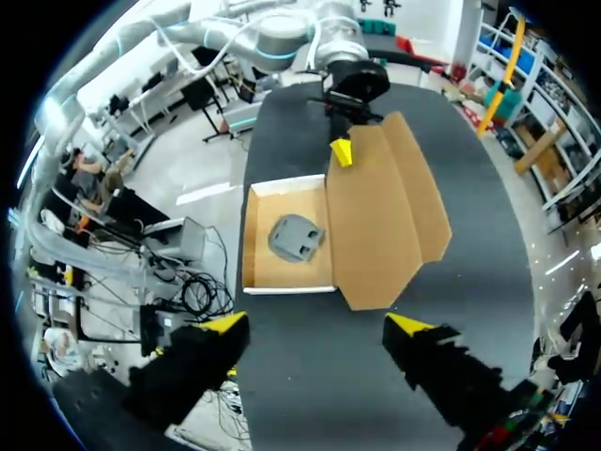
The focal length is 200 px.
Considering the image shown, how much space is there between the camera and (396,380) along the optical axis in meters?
0.251

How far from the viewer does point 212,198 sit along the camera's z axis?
1377mm

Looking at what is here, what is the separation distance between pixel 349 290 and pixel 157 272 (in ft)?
3.819

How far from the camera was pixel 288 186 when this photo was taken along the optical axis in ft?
1.186

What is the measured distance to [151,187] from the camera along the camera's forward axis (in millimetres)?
1614

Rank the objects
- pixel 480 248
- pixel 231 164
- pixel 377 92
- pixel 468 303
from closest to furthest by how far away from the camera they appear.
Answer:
1. pixel 377 92
2. pixel 468 303
3. pixel 480 248
4. pixel 231 164

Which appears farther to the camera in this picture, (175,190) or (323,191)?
(175,190)

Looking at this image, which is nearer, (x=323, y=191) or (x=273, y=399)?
(x=273, y=399)

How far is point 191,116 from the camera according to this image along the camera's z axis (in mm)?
2018

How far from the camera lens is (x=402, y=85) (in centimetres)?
51.2

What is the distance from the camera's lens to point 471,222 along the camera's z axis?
325 millimetres

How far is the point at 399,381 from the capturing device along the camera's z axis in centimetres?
25.0

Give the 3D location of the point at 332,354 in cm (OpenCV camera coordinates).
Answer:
(3.0, 18.3, 28.0)

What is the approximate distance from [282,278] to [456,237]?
1.143 ft

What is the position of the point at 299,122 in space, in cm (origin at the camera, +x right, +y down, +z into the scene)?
(-4.1, -32.2, 46.3)

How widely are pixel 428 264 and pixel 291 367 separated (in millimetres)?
300

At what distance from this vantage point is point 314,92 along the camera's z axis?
518 millimetres

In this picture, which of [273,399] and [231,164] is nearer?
[273,399]

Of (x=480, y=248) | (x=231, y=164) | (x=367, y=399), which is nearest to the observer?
(x=367, y=399)

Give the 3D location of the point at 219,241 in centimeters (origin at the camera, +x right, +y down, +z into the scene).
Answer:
(-58.2, 0.3, 110.9)

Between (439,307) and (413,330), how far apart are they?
0.927 feet

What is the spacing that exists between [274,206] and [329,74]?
26.5 centimetres

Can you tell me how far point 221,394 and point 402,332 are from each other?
1.392 meters
